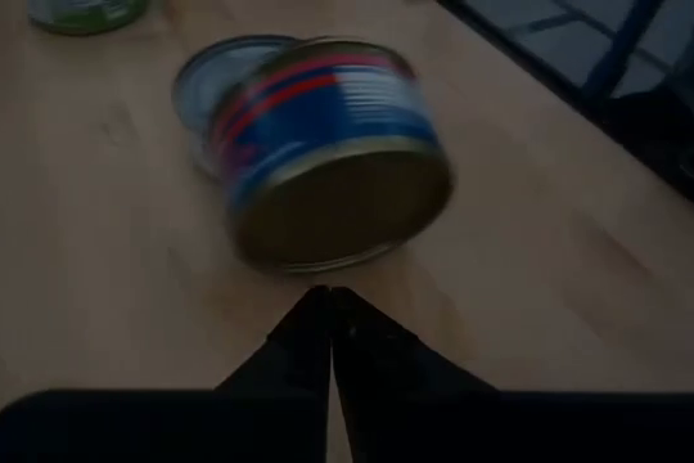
- How far do the arm's fingertips sit from the flat silver-lidded tin near (x=198, y=75)? Report lengths in meters. Return JSON.
- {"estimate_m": 0.144}
